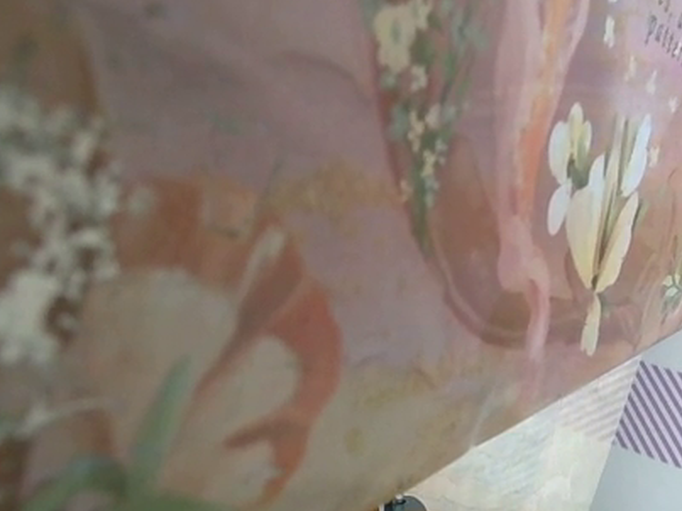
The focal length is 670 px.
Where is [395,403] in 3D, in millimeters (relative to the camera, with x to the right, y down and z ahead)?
(6, 17, 75)

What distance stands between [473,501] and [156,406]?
28.7cm

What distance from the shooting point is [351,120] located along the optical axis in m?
0.06

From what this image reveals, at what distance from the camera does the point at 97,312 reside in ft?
0.16

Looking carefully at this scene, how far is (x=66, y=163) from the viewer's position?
0.146ft

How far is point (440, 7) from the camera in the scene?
69 mm

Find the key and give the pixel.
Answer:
(398, 510)

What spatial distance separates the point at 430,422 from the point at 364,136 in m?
0.04

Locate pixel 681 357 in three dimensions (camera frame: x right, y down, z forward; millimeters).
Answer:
(333, 100, 621)

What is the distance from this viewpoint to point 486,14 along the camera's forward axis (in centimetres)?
7.4

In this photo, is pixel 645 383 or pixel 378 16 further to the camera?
pixel 645 383

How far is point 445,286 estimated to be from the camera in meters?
0.08

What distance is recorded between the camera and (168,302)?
0.05m

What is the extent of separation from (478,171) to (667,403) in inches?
24.77

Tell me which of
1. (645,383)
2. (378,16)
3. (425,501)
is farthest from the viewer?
(645,383)

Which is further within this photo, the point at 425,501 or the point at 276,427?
the point at 425,501

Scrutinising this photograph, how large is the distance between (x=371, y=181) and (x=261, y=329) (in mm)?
18

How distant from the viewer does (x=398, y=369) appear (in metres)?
0.07
